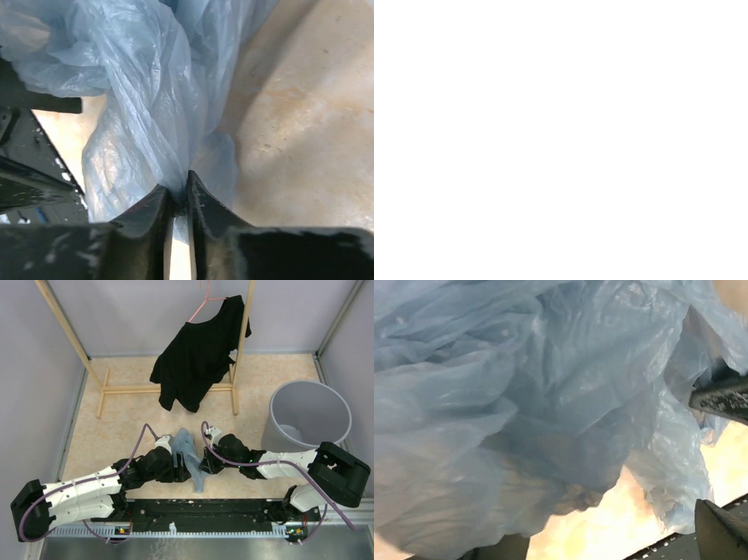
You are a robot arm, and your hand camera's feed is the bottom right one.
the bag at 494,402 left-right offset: 3.7 centimeters to the left.
